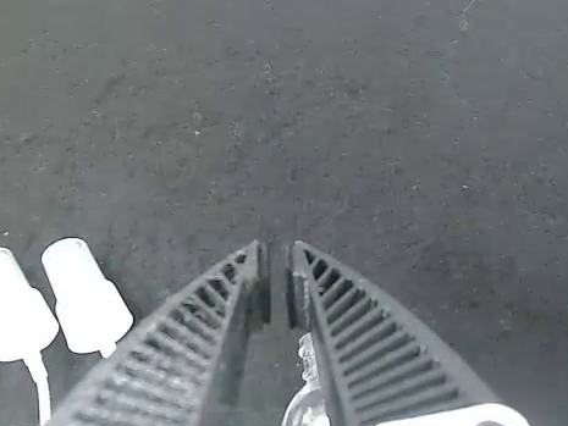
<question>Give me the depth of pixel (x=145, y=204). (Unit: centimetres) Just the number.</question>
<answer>24.5</answer>
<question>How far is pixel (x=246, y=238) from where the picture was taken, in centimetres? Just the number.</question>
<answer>23.0</answer>
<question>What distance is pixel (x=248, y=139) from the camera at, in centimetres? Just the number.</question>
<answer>25.4</answer>
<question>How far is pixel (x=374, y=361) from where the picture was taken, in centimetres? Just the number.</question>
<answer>9.5</answer>
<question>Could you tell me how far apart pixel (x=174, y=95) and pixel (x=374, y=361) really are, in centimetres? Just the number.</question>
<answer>20.8</answer>
